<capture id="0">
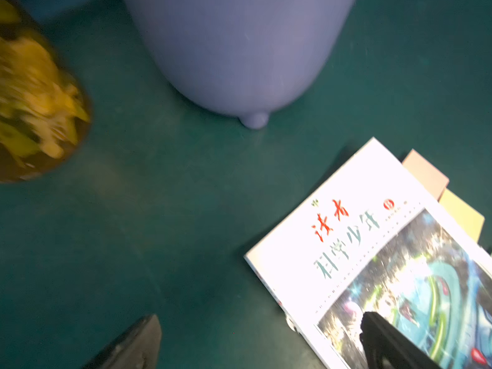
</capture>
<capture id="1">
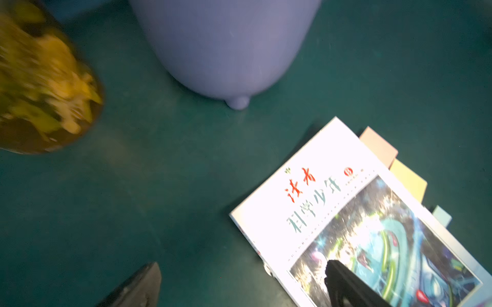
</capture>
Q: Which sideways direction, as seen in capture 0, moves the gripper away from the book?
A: left
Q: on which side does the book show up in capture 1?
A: right
